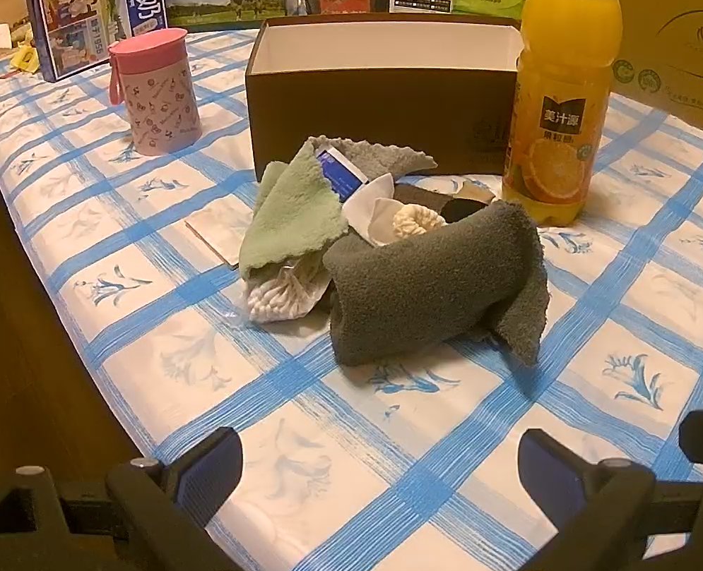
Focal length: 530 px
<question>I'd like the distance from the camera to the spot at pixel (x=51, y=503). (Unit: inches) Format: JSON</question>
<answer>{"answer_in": 2.9}</answer>
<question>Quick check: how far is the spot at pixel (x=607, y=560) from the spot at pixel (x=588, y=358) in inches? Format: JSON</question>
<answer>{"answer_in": 12.5}</answer>
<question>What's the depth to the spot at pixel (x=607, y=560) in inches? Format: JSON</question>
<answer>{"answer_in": 2.4}</answer>
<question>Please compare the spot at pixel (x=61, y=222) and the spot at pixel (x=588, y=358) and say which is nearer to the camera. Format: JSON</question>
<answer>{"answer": "spot at pixel (x=588, y=358)"}</answer>
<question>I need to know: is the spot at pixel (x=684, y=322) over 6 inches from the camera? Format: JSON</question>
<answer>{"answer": true}</answer>
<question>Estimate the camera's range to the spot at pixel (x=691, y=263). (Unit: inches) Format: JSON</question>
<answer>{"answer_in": 16.5}</answer>
